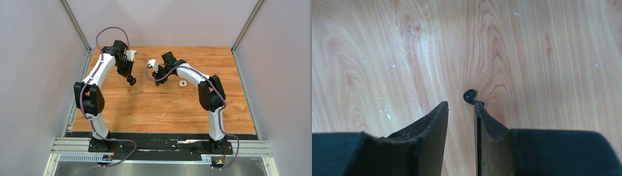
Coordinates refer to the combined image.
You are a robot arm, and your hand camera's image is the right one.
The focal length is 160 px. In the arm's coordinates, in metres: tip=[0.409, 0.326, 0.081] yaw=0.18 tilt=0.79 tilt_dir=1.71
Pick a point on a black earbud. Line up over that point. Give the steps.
Black earbud: pixel (469, 96)
Going straight down, the gripper lands at: (459, 96)
Offset right in the image ≈ 0.013 m
Offset up in the image ≈ 0.001 m
Image right, in the arm's axes = (cos(yaw), sin(yaw)) = (cos(0.18), sin(0.18)) = (0.984, 0.179)
Image up, in the arm's axes = (-sin(yaw), cos(yaw)) = (-0.179, 0.984)
Move = offset right · image right + offset up · image up = 0.013 · (0.984, 0.179) + 0.001 · (-0.179, 0.984) = (0.013, 0.003) m
Target = tip + move = (0.409, 0.326) + (0.013, 0.003) = (0.422, 0.329) m
Length of the move = √(0.013² + 0.003²) = 0.013 m
Lined up before the move (within 0.02 m)? 0.013 < 0.02, so yes
